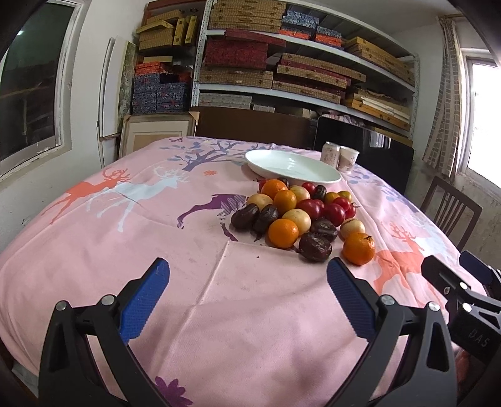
[request] Quick one: is the small orange located at (282,232) under 80 millimetres wide?
[reply] Yes
[request] Depth-wise, which is further back, the pink tree-print cloth or the dark wrinkled fruit located at (315,248)?
[reply] dark wrinkled fruit
[request] Is the white plate or the small orange located at (282,232) the nearer one?
[reply] small orange
